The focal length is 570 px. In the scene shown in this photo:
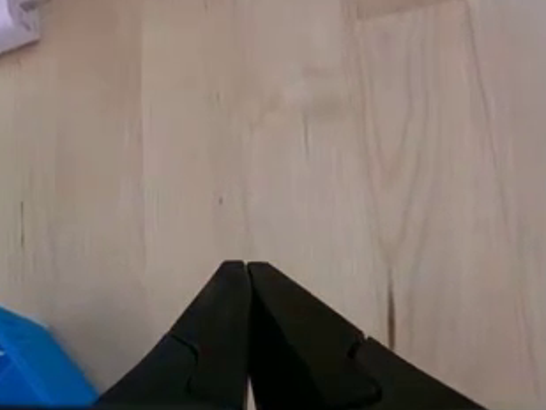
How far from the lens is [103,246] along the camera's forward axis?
0.248m

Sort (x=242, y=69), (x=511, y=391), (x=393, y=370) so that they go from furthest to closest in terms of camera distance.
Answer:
(x=242, y=69), (x=511, y=391), (x=393, y=370)

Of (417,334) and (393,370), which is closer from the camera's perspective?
(393,370)

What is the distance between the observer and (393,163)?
22.9 centimetres

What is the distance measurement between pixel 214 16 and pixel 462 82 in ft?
0.360

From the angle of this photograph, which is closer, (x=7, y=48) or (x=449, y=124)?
(x=449, y=124)

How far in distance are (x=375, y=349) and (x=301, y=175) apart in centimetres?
16.5

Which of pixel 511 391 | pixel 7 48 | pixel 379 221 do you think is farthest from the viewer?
pixel 7 48

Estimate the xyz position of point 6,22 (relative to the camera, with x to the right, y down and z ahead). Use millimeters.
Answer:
(-131, -91, 262)

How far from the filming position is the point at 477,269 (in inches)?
8.43

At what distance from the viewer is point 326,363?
68 mm

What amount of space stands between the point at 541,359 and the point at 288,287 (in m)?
0.143

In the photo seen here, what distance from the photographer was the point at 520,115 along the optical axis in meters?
0.223

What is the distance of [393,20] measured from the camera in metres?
0.241

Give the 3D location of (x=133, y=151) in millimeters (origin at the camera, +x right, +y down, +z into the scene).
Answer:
(-64, -25, 255)

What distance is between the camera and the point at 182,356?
0.067m

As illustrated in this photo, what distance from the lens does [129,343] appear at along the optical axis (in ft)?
0.772

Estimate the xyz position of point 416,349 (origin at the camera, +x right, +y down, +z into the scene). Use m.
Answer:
(0.049, 0.050, 0.212)

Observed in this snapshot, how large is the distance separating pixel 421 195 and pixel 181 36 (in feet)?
0.422

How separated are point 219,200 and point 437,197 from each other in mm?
84

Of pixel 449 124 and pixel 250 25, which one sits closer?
pixel 449 124

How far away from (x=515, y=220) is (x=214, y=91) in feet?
0.419

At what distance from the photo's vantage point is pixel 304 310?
0.274ft
